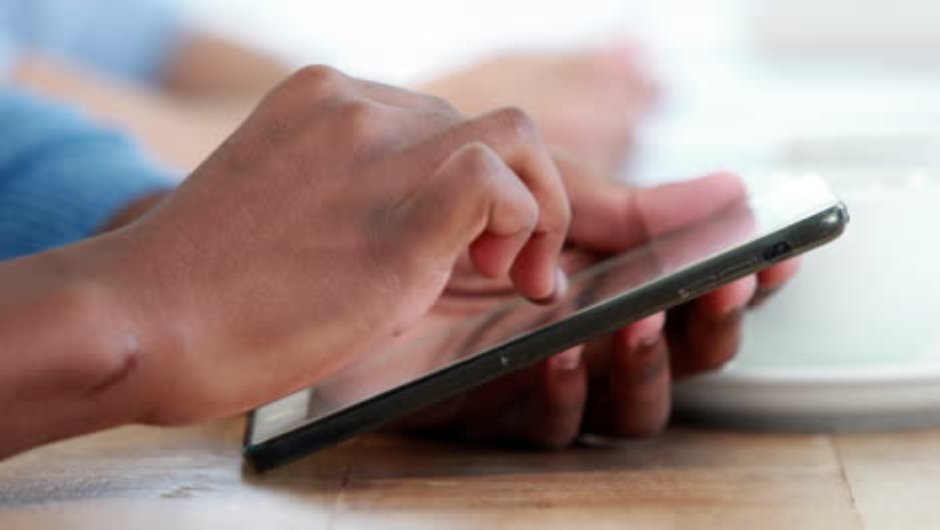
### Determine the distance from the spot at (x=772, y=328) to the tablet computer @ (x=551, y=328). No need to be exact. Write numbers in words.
One hundred thirty millimetres

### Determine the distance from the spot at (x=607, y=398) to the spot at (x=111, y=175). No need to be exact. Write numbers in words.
Two hundred seventy-one millimetres

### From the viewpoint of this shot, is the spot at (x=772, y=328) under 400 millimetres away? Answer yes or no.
No

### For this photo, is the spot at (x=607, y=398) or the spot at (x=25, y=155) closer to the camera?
The spot at (x=607, y=398)

